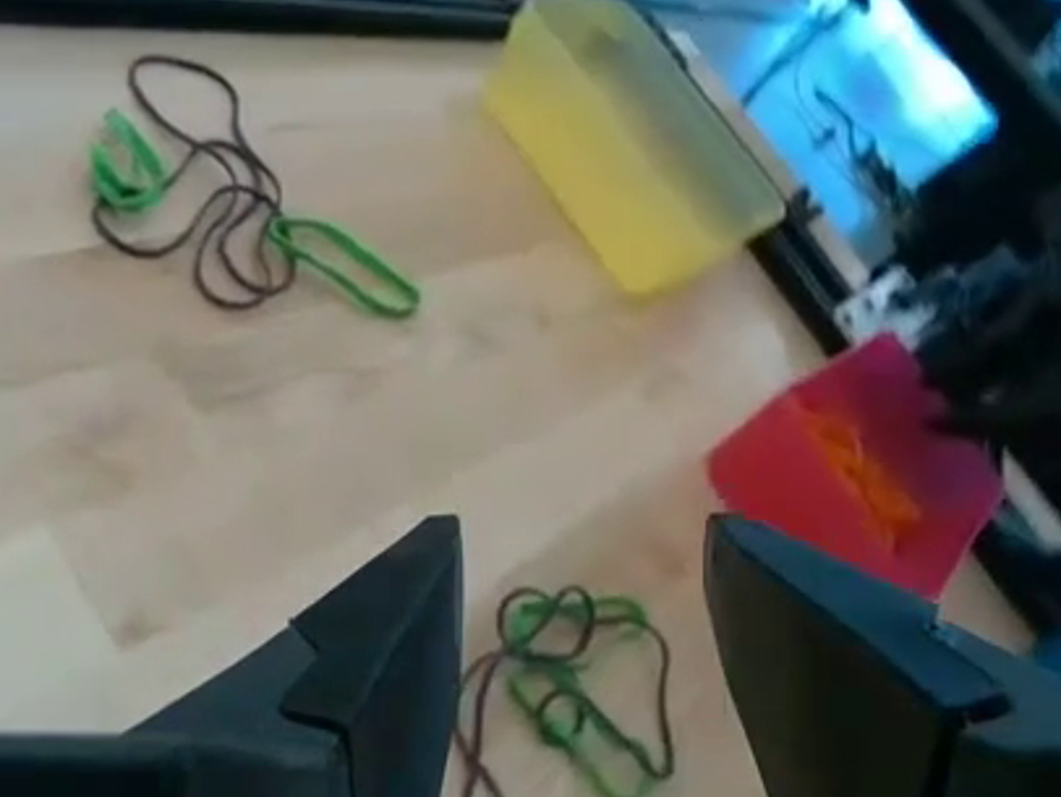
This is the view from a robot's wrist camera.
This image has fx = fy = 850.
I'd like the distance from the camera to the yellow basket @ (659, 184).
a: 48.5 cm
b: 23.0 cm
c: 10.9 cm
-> a
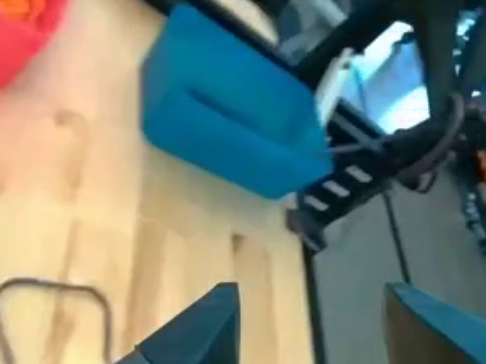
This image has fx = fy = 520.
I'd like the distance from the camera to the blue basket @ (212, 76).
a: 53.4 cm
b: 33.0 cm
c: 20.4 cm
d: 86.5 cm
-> a
